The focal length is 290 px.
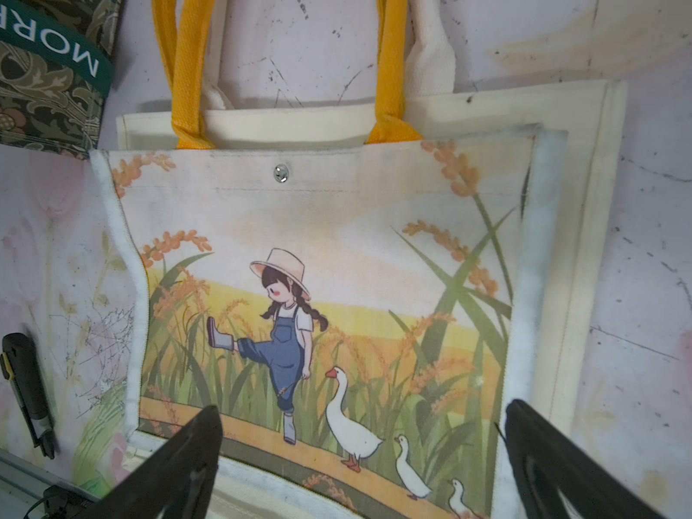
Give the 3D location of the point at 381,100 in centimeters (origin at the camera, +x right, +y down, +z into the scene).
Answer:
(2.0, -8.2, 15.8)

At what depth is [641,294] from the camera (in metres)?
0.15

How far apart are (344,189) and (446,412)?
0.472ft

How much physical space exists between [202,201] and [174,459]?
7.44 inches

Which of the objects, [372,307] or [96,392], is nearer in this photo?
[372,307]

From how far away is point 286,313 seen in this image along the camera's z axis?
0.740ft

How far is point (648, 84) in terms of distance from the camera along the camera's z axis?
0.14 meters

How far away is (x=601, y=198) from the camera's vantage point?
0.14m

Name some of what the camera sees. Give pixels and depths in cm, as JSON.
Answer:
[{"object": "plain cream bag", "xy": [596, 225], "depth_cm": 14.4}]

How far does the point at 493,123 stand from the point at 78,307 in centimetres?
45.6

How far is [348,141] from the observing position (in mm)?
195

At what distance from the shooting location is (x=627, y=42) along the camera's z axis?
5.48 inches

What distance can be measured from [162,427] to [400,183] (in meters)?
0.29

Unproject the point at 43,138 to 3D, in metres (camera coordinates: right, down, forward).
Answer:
(-0.284, -0.107, 0.285)

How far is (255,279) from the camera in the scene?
0.23 meters

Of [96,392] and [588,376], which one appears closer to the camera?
[588,376]

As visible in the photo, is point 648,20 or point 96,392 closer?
point 648,20

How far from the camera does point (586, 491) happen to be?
0.06 m
